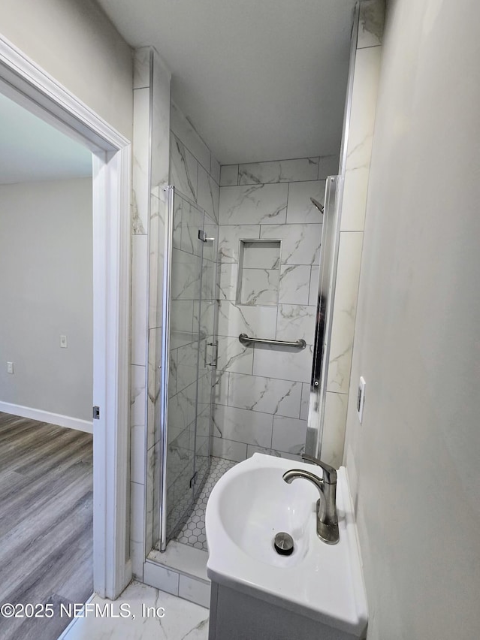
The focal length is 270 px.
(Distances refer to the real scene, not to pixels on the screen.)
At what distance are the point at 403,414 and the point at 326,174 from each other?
1981mm

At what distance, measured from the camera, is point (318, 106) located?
1.44 meters

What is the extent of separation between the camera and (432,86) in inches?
17.4

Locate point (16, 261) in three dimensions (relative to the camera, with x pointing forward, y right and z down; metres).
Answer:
(2.78, -2.31, -0.60)

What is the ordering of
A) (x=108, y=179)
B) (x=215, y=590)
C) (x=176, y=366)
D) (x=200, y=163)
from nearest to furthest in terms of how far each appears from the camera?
(x=215, y=590), (x=108, y=179), (x=176, y=366), (x=200, y=163)

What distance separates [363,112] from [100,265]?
119cm

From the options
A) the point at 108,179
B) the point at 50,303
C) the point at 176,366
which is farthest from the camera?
the point at 50,303

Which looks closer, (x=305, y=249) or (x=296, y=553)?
(x=296, y=553)

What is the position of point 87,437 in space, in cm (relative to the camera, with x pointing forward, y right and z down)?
(266, -150, 116)

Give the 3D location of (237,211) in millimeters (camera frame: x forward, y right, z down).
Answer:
(2173, -18, -871)

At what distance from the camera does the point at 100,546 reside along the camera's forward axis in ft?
4.16

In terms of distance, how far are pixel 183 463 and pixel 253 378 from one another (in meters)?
0.81

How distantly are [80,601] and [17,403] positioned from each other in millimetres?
2396

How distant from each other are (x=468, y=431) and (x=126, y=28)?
5.36 feet

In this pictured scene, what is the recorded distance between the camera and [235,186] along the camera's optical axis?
7.11 ft

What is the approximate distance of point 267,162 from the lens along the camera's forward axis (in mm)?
2085

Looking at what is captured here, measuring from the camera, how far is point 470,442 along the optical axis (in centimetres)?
26

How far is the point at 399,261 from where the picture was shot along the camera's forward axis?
0.56m

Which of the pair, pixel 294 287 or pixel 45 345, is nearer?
pixel 294 287

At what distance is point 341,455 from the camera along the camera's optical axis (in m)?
1.10

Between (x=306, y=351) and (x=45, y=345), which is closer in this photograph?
(x=306, y=351)

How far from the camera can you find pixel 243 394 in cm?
227

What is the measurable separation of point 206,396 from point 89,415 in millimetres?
1393
